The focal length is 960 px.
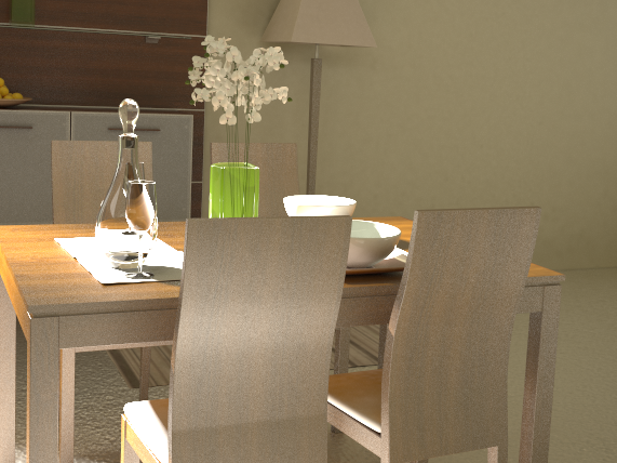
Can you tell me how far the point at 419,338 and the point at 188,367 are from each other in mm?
583

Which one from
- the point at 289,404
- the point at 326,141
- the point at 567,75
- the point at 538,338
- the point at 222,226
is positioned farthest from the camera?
the point at 567,75

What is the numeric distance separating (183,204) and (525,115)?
247 centimetres

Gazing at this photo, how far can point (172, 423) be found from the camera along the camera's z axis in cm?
206

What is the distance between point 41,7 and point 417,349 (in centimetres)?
343

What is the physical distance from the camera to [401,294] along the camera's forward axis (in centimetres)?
224

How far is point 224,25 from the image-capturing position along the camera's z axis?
5.38 metres

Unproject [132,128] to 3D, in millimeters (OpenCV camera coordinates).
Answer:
(-440, -260, 2431)

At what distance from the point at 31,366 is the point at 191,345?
0.37 meters

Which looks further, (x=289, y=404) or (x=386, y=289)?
(x=386, y=289)

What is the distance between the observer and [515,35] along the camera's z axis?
6096 millimetres

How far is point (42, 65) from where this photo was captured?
198 inches

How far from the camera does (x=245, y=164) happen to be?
276 centimetres

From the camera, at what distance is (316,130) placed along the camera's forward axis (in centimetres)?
534

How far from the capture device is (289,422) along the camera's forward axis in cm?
216

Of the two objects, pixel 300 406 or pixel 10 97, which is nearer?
pixel 300 406

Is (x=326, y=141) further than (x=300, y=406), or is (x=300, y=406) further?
(x=326, y=141)

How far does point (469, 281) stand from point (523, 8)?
4220 millimetres

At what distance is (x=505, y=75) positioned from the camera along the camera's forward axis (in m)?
6.12

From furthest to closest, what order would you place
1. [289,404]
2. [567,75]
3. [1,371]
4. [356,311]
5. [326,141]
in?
[567,75], [326,141], [1,371], [356,311], [289,404]

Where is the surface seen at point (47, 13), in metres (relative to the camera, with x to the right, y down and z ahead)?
(-1.34, -1.12, 4.99)

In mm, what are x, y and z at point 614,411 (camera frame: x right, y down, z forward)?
(1242, 731, 3848)

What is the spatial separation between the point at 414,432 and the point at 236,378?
51 cm
